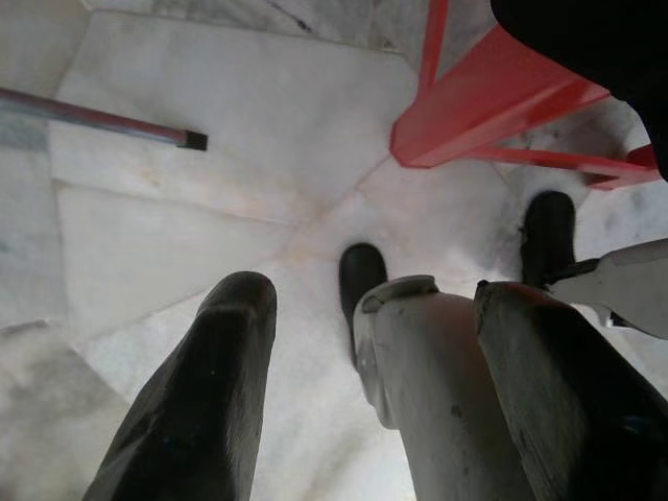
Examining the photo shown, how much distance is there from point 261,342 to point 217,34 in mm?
609

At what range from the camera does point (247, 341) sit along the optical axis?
6.9 cm

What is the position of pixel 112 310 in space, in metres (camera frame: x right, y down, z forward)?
(-0.334, 0.088, 0.621)

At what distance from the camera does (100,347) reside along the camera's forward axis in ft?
2.057

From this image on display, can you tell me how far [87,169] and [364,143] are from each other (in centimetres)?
39.6

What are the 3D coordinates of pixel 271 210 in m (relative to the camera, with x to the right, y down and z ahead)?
(-0.096, -0.059, 0.613)

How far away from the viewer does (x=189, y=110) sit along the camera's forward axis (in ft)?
1.938

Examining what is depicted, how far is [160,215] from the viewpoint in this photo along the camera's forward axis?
0.608m

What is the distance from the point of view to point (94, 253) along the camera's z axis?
61.0cm

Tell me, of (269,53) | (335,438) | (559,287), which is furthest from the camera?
(335,438)

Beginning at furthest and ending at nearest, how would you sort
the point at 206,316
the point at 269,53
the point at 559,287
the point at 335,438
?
the point at 335,438
the point at 269,53
the point at 559,287
the point at 206,316

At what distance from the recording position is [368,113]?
0.600 meters

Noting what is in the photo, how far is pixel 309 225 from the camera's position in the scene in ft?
2.026

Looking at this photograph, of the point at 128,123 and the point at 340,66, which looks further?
the point at 340,66

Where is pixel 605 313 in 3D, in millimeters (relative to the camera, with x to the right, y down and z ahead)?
(264, 62, 414)

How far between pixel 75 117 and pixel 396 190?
0.404m

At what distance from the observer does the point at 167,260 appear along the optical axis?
61.6 cm

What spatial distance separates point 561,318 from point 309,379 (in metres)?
0.602

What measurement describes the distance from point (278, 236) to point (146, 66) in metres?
0.298

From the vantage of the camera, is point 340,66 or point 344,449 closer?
point 340,66

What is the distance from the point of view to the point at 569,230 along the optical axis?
576 millimetres

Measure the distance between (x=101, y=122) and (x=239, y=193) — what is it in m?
0.196

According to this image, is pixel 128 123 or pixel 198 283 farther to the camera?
pixel 198 283
